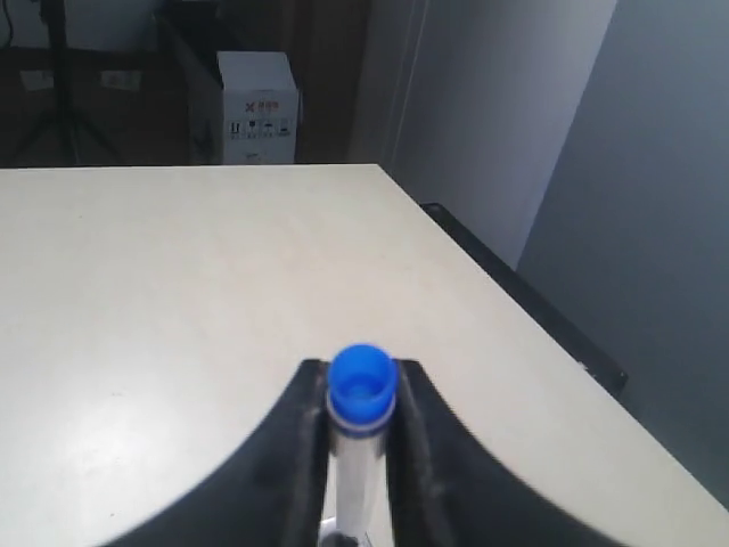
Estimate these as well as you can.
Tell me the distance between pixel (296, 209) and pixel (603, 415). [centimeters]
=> 41.9 cm
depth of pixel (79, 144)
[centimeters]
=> 151.2 cm
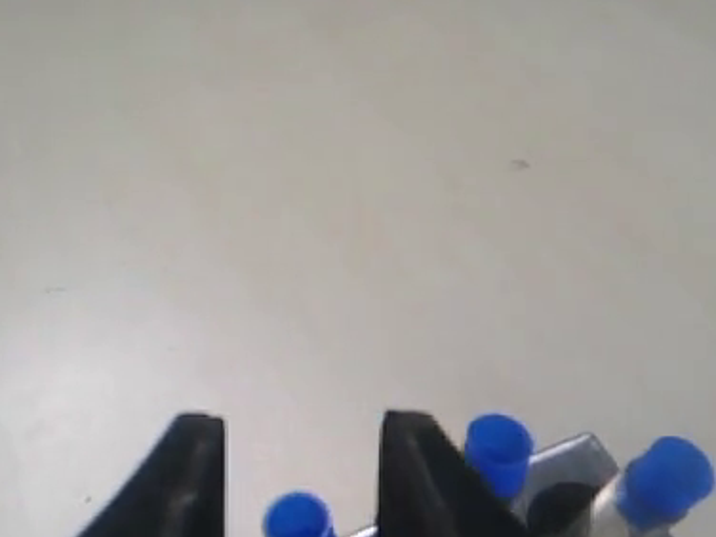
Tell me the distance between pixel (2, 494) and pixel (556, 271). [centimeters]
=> 21.6 cm
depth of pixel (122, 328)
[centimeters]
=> 34.7 cm
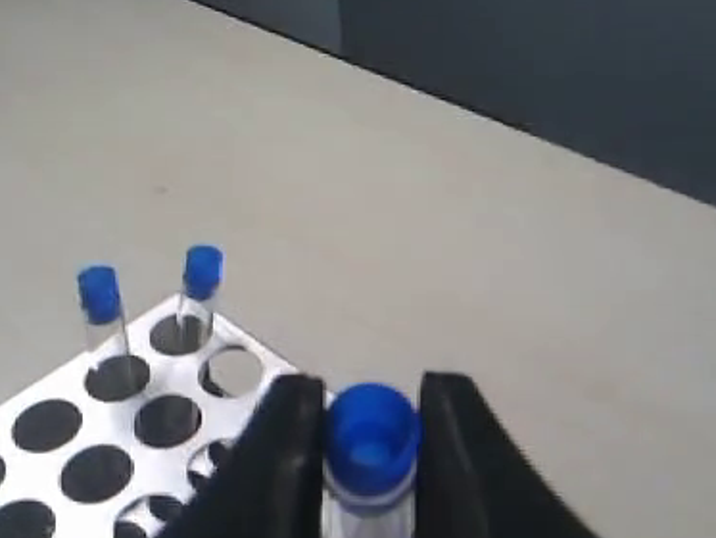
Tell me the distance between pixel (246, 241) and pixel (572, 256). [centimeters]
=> 17.7 cm
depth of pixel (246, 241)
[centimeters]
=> 52.0 cm
